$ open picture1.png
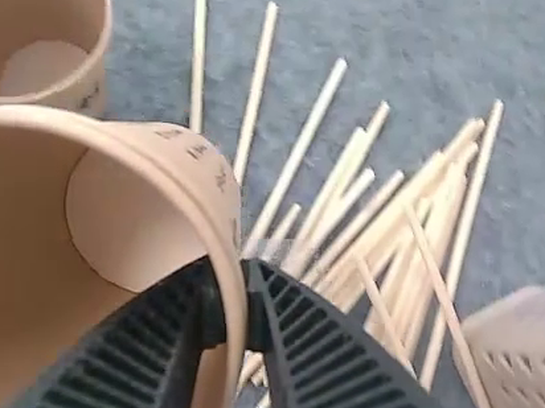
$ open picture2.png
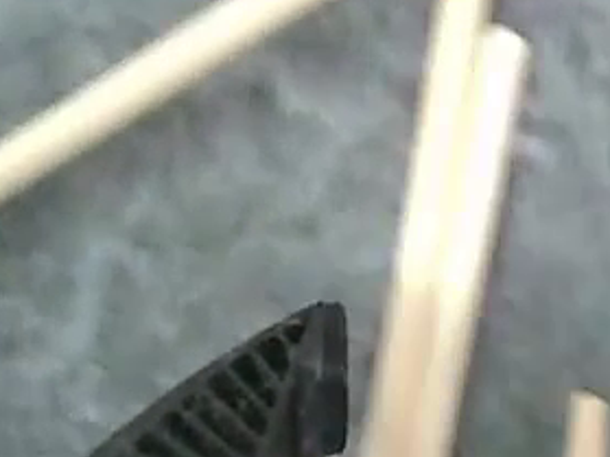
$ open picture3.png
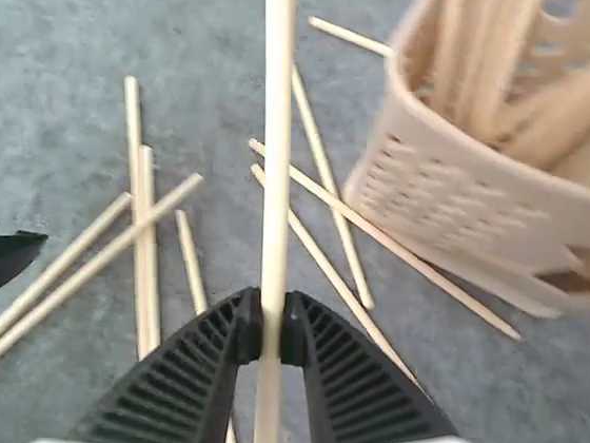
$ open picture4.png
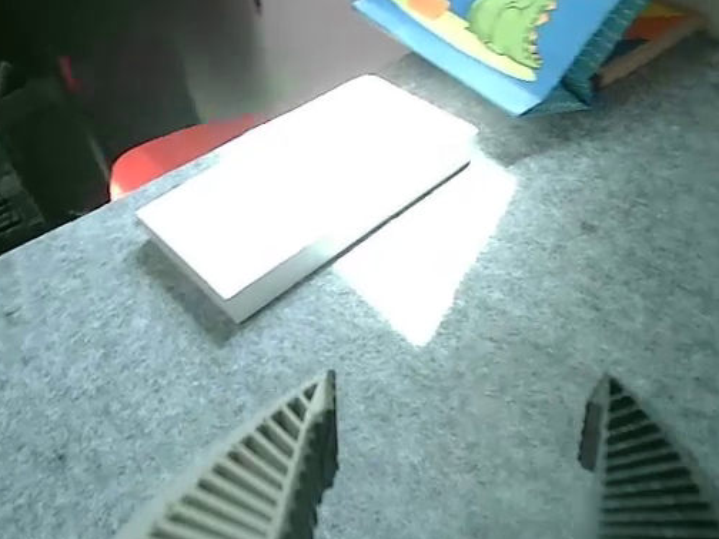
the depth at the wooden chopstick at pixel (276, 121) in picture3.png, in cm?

12.3 cm

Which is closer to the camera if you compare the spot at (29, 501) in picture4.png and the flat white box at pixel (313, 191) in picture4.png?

The spot at (29, 501) in picture4.png

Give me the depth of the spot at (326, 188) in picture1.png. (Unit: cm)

32.5 cm

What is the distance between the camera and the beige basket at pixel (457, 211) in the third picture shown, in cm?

18.5 cm

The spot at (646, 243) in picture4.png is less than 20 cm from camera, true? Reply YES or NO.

NO

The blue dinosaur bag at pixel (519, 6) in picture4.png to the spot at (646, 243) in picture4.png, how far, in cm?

17.9 cm

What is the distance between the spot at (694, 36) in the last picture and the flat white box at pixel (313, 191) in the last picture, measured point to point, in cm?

32.6 cm

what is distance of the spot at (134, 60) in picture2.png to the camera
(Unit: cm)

13.4 cm

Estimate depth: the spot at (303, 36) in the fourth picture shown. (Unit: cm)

103.0 cm

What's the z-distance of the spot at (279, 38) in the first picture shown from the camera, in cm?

34.1 cm

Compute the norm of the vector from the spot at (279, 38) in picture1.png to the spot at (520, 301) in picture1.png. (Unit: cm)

19.9 cm

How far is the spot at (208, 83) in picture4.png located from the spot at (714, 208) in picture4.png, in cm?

98.9 cm

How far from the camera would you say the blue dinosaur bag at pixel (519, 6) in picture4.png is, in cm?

41.7 cm

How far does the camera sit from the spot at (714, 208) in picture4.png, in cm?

35.8 cm

